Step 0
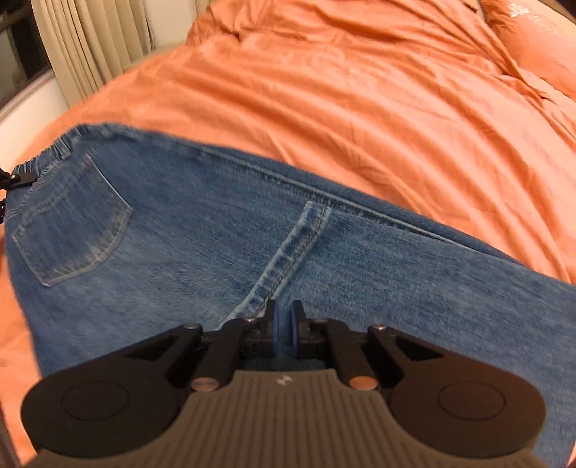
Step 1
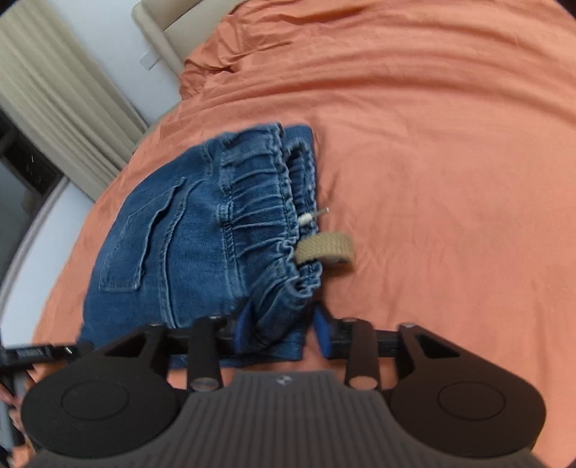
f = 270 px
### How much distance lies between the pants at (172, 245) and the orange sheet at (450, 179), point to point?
Estimated: 0.217 m.

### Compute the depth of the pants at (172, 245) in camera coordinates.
Roughly 0.206 m.

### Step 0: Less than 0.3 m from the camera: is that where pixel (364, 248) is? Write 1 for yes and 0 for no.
1

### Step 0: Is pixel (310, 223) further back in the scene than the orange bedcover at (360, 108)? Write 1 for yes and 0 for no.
0

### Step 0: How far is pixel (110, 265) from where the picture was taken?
The depth is 0.183 m.

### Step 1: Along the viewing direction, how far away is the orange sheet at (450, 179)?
Depth: 0.159 m.

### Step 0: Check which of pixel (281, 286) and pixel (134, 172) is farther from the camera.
Pixel (134, 172) sits farther back.

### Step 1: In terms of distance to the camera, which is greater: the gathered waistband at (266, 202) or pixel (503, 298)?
I'd go with the gathered waistband at (266, 202).

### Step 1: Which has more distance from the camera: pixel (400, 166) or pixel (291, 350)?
Looks like pixel (400, 166).

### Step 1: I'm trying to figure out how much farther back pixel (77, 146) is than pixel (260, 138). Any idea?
Depth difference is 0.740 m.

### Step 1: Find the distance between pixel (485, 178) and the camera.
Maybe 0.144 m.

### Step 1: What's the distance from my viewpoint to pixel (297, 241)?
Estimated at 0.161 m.

